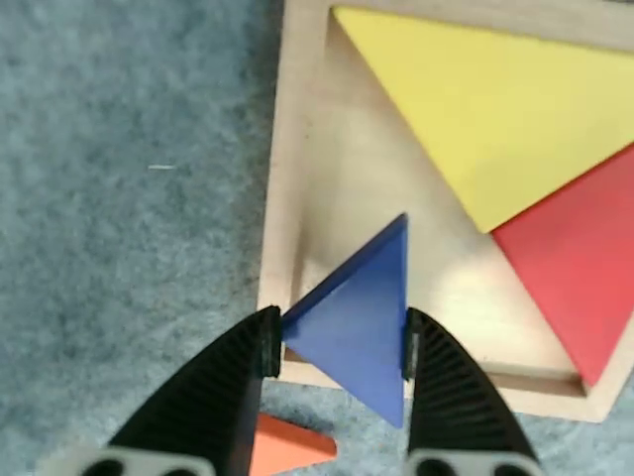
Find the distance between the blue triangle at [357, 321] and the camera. 11.3cm
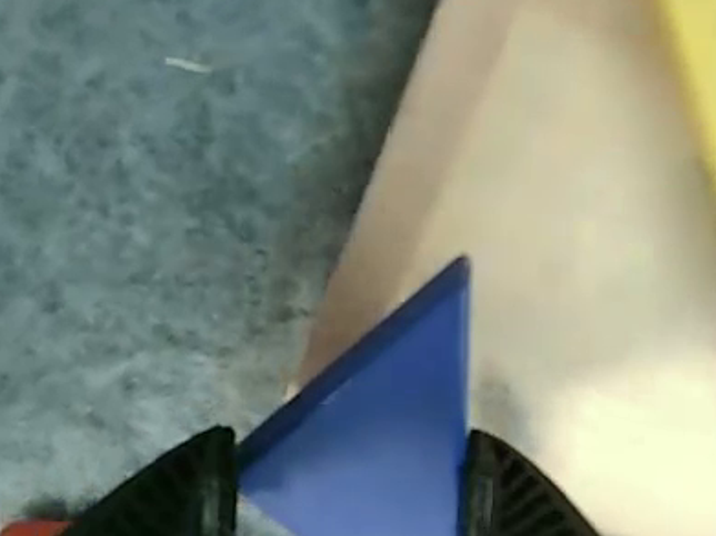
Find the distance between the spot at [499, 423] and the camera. 14.1cm
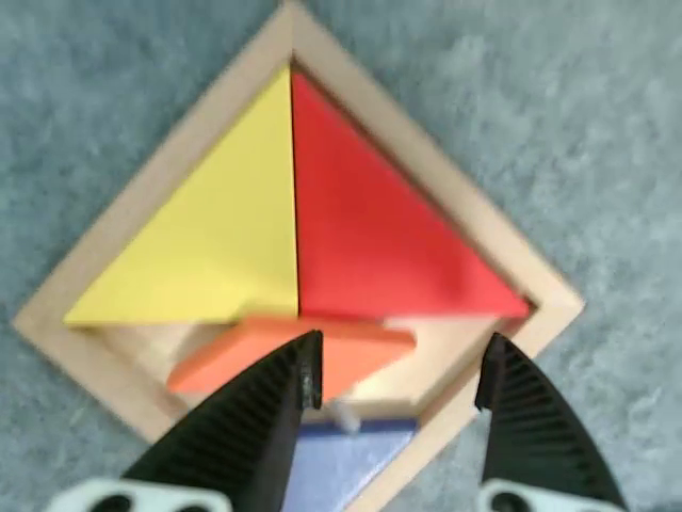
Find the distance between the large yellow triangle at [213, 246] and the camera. 13.7cm
